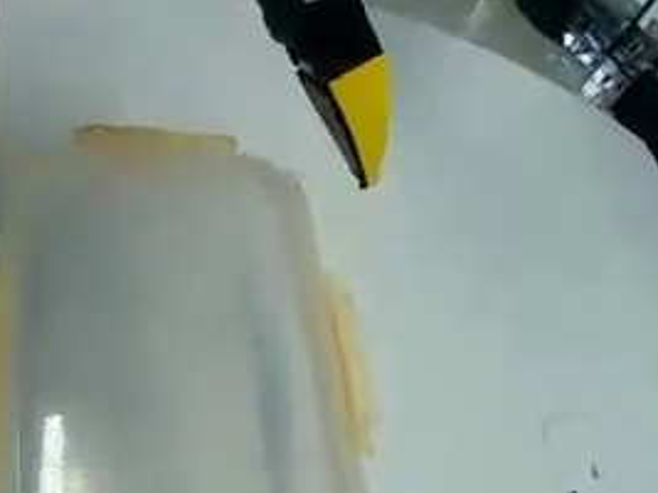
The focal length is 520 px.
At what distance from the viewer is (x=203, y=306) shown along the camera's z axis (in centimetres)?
23.1

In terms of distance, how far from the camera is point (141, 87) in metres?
0.303

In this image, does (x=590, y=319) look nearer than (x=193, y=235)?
No

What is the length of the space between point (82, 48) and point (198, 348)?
0.745 feet

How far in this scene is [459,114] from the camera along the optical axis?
18.30 inches

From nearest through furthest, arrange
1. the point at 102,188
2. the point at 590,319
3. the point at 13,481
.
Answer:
the point at 13,481
the point at 102,188
the point at 590,319

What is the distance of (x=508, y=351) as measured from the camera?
1.036 ft

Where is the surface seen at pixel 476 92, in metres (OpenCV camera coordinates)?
(0.162, -0.163, 0.519)

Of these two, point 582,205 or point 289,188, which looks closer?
point 289,188

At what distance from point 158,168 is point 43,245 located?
79 millimetres

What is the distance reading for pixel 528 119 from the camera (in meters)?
0.551

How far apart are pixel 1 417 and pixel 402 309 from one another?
0.211 metres

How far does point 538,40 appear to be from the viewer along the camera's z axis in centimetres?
355.7

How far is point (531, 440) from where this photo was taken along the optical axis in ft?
0.939

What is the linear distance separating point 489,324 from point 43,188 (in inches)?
10.61

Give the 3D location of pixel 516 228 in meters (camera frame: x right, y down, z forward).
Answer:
(0.151, -0.020, 0.400)

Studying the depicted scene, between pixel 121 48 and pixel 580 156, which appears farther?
pixel 580 156

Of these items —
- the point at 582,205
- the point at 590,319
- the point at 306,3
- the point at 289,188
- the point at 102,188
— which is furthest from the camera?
the point at 582,205

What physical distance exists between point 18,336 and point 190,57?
0.236 metres

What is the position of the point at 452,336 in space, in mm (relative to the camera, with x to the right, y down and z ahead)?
(73, 49, 297)

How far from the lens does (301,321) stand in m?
0.252

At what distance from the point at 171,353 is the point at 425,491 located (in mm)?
140

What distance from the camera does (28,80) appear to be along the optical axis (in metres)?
0.269
